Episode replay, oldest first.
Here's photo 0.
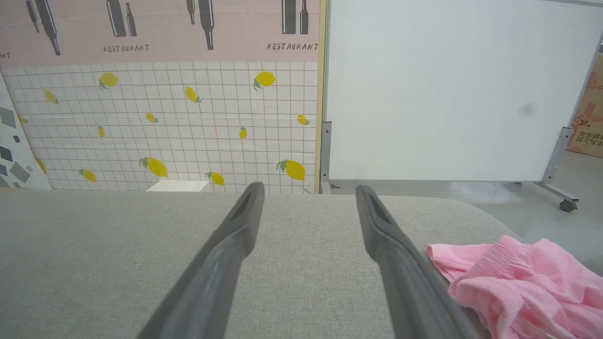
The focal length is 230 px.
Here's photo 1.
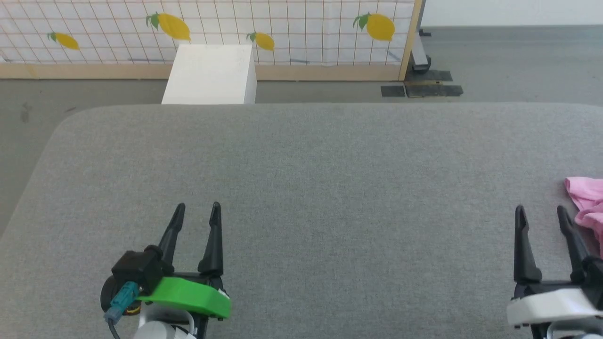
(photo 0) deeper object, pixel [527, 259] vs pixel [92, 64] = pixel [92, 64]
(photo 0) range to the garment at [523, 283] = 17.5 centimeters
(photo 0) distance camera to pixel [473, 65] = 90.1 centimeters
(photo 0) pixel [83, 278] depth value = 25.5 centimeters
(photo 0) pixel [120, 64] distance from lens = 81.8 centimeters
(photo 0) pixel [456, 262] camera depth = 26.4 centimeters
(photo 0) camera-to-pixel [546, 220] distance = 94.6 centimeters
